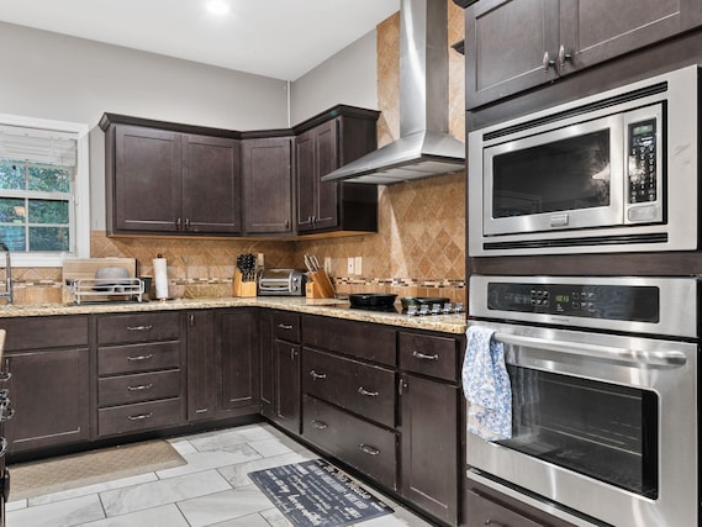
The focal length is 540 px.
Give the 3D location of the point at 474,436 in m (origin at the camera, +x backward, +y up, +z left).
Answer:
(-2.10, -0.67, -0.48)

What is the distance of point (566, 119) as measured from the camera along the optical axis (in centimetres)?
178

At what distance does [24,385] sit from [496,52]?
318cm

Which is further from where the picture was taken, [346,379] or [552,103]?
[346,379]

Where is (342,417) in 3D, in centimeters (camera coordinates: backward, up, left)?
(-301, -86, 5)

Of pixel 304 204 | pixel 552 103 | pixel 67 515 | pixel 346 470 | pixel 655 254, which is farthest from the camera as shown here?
pixel 304 204

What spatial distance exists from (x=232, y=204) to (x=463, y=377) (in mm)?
2815

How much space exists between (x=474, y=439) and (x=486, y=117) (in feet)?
4.14

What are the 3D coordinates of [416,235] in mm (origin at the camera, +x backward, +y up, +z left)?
(-3502, 184, -424)

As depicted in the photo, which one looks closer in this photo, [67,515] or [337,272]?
[67,515]

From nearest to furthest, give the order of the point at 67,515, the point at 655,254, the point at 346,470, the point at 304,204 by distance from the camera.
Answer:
the point at 655,254 → the point at 67,515 → the point at 346,470 → the point at 304,204

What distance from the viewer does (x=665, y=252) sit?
4.96 feet

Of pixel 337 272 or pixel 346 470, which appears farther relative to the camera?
pixel 337 272

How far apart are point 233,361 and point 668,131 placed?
10.3ft

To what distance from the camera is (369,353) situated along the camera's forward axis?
9.07 ft

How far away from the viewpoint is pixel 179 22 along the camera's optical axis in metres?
3.79

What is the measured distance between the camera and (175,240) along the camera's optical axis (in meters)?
4.38

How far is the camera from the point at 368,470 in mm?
2800

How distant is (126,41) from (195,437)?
119 inches

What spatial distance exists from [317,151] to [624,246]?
9.00 ft

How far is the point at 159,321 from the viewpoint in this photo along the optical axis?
12.0 ft

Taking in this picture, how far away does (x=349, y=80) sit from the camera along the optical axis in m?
4.22

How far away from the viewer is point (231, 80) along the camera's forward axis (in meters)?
4.68
